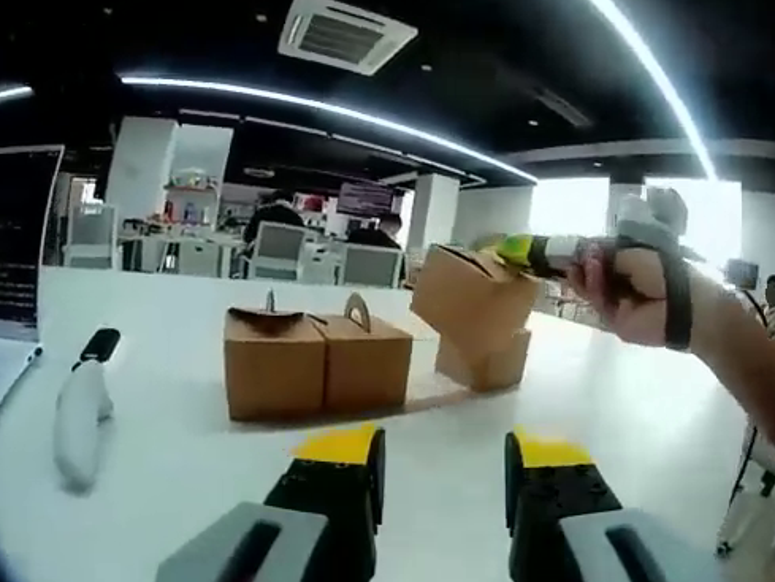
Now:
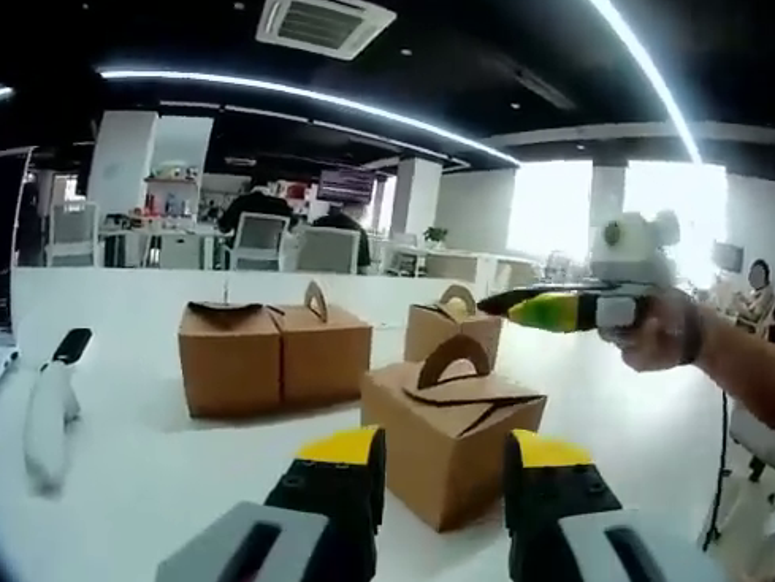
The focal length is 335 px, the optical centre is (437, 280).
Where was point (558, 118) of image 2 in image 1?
[575, 135]
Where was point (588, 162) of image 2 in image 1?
[605, 179]
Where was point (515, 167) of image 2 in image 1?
[532, 184]
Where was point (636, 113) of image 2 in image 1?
[652, 130]
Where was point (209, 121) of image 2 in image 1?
[229, 131]
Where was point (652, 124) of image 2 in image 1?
[667, 141]
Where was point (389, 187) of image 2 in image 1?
[406, 202]
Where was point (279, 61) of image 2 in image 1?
[300, 74]
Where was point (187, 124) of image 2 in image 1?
[207, 133]
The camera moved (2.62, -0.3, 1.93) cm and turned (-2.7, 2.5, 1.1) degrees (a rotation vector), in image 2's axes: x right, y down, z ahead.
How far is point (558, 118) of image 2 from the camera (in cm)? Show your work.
Same point in image 1: (575, 135)
Lens distortion: too large to triangulate
Depth by eye ~ 362.3 cm
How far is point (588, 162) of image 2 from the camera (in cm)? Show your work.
Same point in image 1: (605, 179)
Lens distortion: too large to triangulate
Depth by eye ~ 442.7 cm
